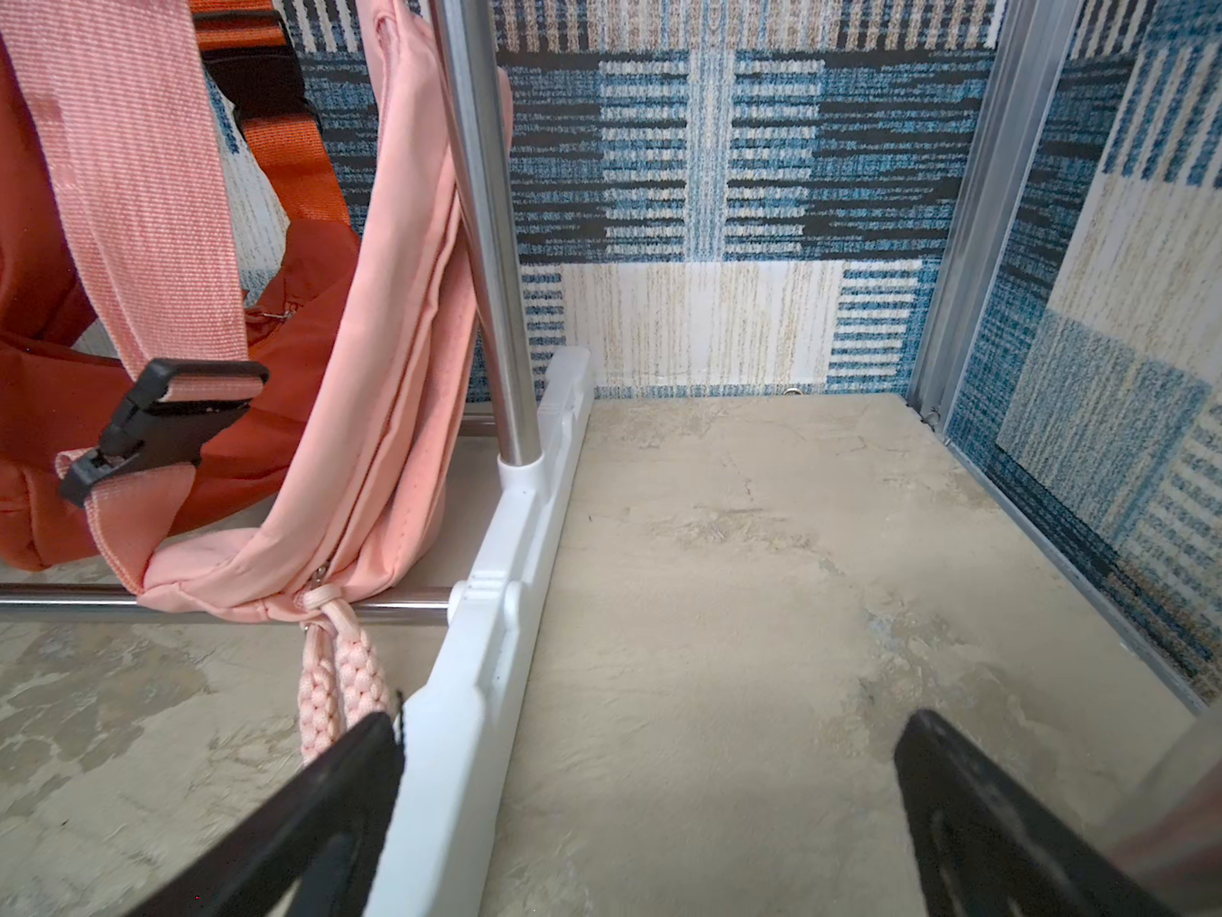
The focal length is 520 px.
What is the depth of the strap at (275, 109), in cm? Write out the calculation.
True size ≈ 3.9 cm
Opposite edges: (238, 122), (306, 100)
Size in pixels = √((306 − 238)² + (122 − 100)²) = 71 px
Depth = focal length × true size / size in pixels = 520 × 3.9 / 71 = 28.6 cm
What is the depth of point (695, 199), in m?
0.440
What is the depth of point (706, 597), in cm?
29.3
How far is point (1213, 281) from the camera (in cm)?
27.3
